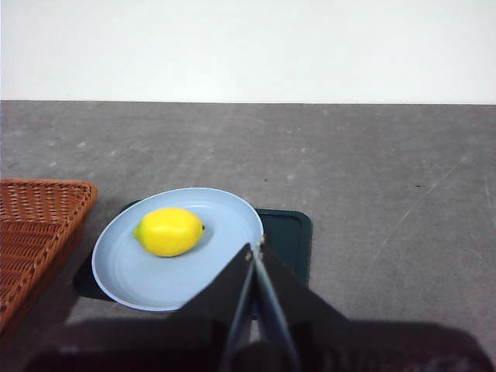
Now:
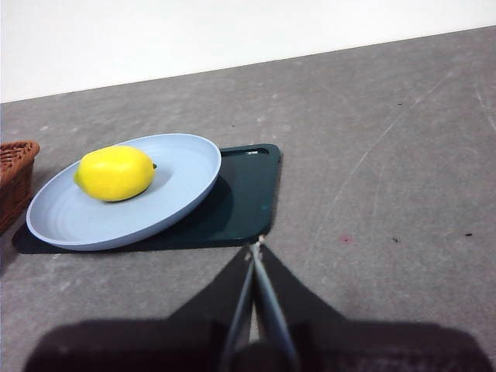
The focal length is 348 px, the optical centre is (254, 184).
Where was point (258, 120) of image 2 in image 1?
[289, 178]
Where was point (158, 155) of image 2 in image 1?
[201, 207]
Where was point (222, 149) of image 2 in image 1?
[258, 211]
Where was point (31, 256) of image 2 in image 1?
[92, 300]
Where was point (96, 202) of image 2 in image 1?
[149, 255]
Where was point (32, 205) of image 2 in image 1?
[96, 254]
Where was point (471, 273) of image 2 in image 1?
out of view
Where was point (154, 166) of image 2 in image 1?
[203, 227]
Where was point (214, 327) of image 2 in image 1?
on the gripper
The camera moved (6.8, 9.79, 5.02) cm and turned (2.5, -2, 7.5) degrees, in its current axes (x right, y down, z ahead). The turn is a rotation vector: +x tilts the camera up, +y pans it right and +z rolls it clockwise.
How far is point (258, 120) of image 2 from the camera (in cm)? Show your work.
In image 1: (289, 178)
Lens distortion: small
With the camera's turn undone = (289, 178) rotated by (-2.5, 2, -7.5) degrees = (301, 188)
Shift in y = 188 - 120 = 68 px
Pixels from centre = 188 - 184 = 4 px
Depth = (focal length * move down - pixels from centre * move ahead) / shift = (348 * 9.79 - 4 * 5.02) / 68 = (3406.92 - 20.08) / 68 = 3386.84 / 68 = 49.8 cm
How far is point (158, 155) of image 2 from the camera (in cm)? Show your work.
In image 1: (201, 207)
Lens distortion: small
With the camera's turn undone = (201, 207) rotated by (-2.5, 2, -7.5) degrees = (218, 228)
Shift in y = 228 - 155 = 73 px
Pixels from centre = 228 - 184 = 44 px
Depth = (focal length * move down - pixels from centre * move ahead) / shift = (348 * 9.79 - 44 * 5.02) / 73 = (3406.92 - 220.88) / 73 = 3186.04 / 73 = 43.6 cm
